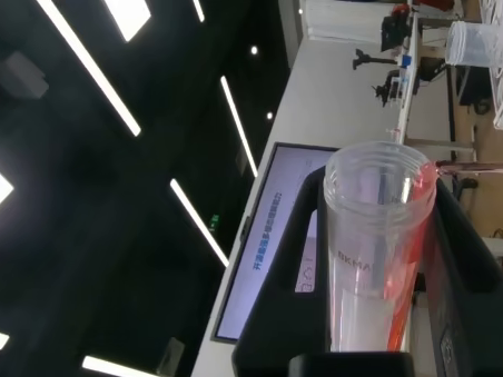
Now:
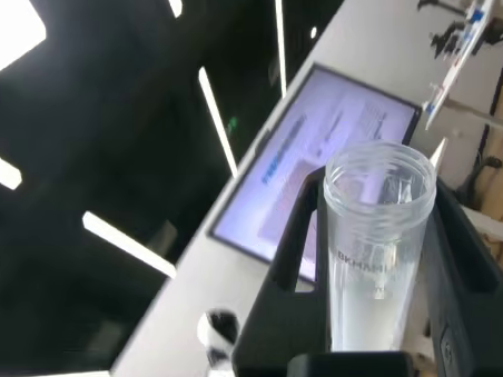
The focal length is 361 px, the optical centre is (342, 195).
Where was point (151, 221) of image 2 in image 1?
[156, 344]
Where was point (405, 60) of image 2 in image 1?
[358, 116]
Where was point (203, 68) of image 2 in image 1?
[174, 180]
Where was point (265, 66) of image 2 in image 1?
[232, 159]
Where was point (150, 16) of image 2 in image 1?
[112, 144]
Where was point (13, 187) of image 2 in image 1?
[1, 346]
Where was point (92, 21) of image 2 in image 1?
[57, 164]
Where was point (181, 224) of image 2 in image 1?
[187, 336]
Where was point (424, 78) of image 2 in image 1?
[379, 127]
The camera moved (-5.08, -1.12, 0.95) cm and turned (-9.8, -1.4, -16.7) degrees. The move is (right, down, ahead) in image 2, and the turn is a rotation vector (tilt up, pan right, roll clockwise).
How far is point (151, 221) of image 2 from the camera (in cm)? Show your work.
Match in image 1: (156, 344)
Lens distortion: small
With the camera's turn undone = (156, 344) rotated by (9.8, 1.4, 16.7) degrees = (150, 221)
Shift in x = 150 - 151 = -1 px, too small to triangulate
Depth by eye: about 431.5 cm
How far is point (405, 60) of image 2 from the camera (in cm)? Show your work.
Match in image 1: (358, 116)
Lens distortion: small
With the camera's turn undone = (358, 116) rotated by (9.8, 1.4, 16.7) degrees = (400, 59)
Shift in x = 400 - 405 = -5 px, too small to triangulate
Depth by eye: about 387.4 cm
